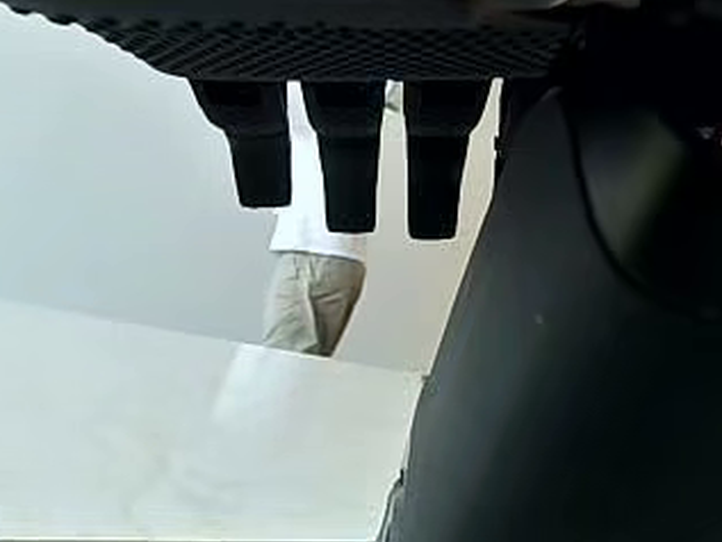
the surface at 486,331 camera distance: 6.4 cm
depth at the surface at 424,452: 7.5 cm
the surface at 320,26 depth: 6.5 cm
